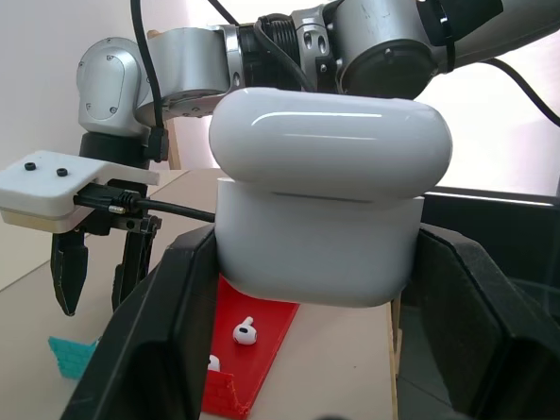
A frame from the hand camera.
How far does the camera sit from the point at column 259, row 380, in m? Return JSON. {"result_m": 0.231}
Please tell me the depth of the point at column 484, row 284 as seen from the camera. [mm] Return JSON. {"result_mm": 66}
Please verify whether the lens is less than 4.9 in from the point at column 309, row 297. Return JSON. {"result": true}
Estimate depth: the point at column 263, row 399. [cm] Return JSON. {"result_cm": 21.9}
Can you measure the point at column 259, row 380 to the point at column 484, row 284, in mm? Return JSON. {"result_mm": 197}
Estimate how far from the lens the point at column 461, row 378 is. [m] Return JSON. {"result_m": 0.068}
